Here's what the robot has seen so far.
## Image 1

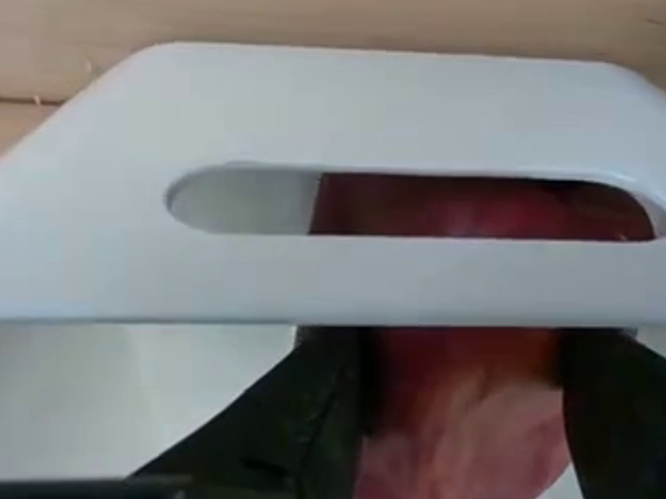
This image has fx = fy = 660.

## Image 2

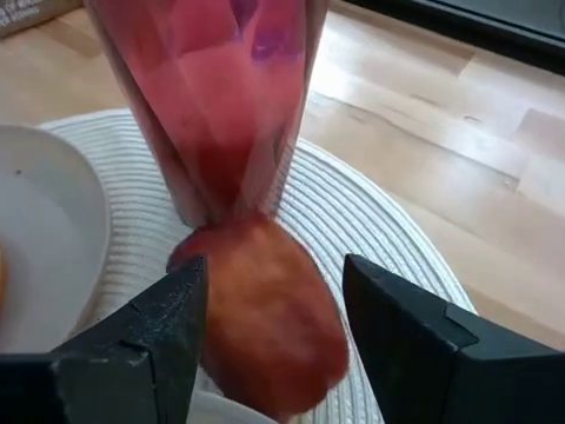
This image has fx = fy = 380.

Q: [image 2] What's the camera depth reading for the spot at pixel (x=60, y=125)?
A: 24.2 cm
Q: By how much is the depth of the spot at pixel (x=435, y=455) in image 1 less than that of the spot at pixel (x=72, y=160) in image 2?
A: 10.7 cm
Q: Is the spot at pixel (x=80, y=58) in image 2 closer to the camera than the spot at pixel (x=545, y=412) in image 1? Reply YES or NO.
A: NO
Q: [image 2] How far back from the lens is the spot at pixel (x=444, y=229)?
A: 21.2 cm
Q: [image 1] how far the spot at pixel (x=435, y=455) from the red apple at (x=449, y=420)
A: 0.6 cm
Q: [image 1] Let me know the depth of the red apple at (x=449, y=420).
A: 9.9 cm
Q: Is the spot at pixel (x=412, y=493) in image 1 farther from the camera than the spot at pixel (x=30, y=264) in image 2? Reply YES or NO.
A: NO
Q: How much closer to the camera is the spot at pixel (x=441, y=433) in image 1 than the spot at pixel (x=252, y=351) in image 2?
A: 2.1 cm
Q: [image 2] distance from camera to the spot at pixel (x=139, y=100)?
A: 11.8 cm
